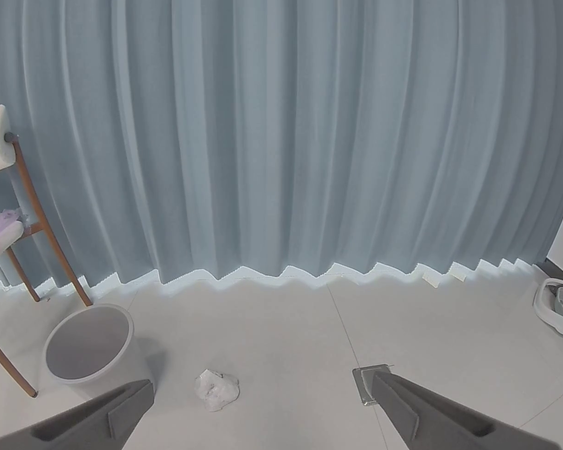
Weighing pixel (64, 160) against pixel (341, 439) for camera distance, the nearer is pixel (341, 439).
Pixel (225, 427) appears at a camera distance of 42 centimeters.
Depth-wise, of pixel (96, 191) and pixel (439, 218), the nearer is pixel (96, 191).
